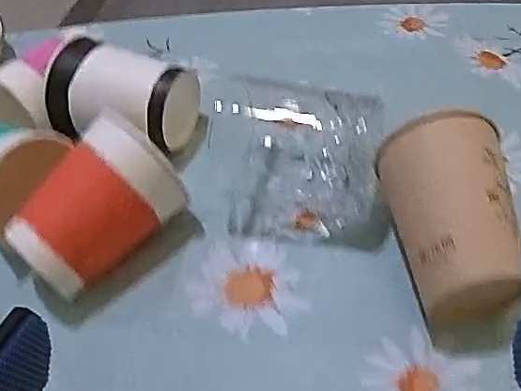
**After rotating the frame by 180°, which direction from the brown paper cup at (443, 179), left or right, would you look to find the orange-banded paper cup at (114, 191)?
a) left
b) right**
b

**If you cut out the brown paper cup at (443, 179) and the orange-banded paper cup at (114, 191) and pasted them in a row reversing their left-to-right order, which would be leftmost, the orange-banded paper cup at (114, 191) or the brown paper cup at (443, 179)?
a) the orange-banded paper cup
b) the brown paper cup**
b

